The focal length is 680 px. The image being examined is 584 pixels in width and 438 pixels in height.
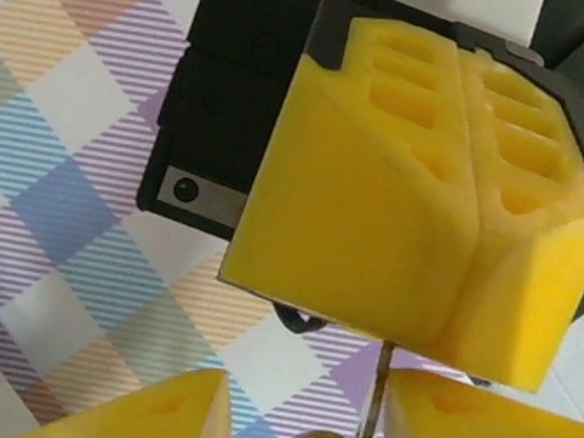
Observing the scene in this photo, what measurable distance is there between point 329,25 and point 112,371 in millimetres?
721

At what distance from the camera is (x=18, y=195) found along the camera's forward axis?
0.745 meters

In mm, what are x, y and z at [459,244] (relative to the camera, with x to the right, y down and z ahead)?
(18, 3, 75)

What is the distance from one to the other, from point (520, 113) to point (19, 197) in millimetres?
719

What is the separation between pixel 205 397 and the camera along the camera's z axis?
0.272 ft

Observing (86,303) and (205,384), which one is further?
(86,303)

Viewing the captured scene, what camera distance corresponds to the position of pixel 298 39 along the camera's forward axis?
0.473 ft

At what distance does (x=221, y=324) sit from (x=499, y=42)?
2.143ft

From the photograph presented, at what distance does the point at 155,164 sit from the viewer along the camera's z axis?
160 mm

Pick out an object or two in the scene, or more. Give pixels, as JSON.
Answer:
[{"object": "thin key", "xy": [365, 414]}]

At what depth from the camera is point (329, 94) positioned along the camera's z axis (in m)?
0.088

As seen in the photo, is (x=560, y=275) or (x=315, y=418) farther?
(x=315, y=418)

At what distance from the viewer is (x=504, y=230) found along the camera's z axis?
0.076 m

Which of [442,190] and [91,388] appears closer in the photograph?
[442,190]

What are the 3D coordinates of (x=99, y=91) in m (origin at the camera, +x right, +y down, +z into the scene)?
(-0.205, -0.137, 0.722)

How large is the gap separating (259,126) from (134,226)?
61.3 centimetres

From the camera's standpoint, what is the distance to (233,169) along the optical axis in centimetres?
15.9

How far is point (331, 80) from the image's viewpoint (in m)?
0.091
